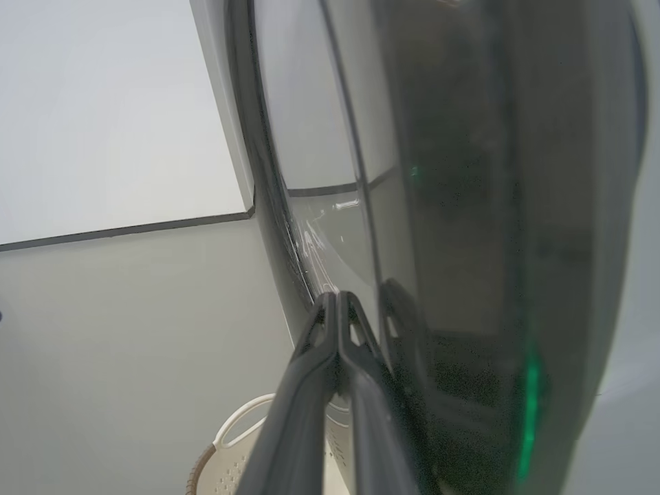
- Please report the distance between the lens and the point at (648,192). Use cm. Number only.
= 17.1
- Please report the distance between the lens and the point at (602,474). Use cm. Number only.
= 23.5
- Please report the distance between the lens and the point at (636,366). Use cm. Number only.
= 19.8
